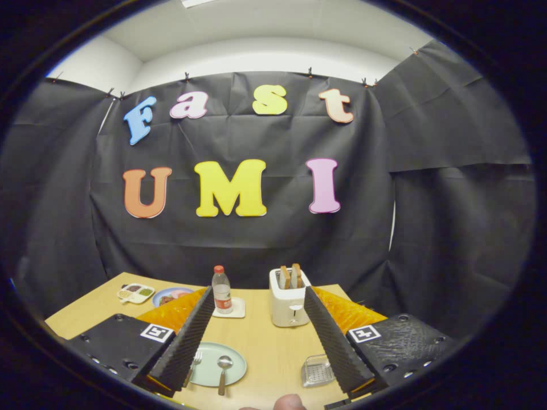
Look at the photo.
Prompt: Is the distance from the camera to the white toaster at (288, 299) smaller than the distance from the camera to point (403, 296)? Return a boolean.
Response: true

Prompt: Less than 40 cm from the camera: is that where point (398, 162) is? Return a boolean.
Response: false

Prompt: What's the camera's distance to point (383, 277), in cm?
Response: That's 80.1 cm.

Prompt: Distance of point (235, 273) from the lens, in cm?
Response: It's roughly 84.0 cm from the lens.

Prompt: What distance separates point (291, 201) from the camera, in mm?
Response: I'd estimate 870 mm.

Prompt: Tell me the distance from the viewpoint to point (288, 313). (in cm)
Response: Looks like 44.4 cm.

